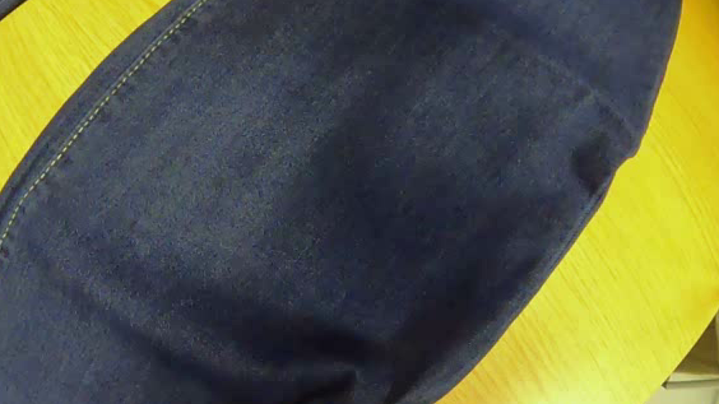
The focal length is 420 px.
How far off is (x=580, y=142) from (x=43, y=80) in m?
0.229

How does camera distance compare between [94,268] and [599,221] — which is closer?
[94,268]

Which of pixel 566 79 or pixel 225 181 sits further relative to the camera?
pixel 566 79

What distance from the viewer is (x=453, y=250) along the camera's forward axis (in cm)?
13.4

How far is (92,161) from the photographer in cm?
12.8

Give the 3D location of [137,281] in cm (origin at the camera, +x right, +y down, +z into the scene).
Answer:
(-7.5, 2.9, 12.1)

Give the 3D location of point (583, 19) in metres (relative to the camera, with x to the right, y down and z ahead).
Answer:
(0.110, -0.104, 0.158)

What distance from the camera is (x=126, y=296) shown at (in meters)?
0.120

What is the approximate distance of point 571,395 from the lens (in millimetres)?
133

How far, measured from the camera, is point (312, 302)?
12.6 cm

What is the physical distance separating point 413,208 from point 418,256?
0.018 meters

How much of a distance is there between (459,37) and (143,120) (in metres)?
0.125

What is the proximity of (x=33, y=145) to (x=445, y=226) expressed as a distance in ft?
0.546

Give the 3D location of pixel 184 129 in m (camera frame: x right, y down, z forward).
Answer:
(-0.060, -0.031, 0.132)

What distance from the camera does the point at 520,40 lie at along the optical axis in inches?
5.94

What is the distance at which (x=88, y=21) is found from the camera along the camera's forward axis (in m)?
0.143

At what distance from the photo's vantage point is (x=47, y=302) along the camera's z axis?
116mm

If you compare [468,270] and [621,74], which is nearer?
[468,270]

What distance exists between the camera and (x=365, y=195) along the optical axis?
0.134m

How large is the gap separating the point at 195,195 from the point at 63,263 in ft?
0.198
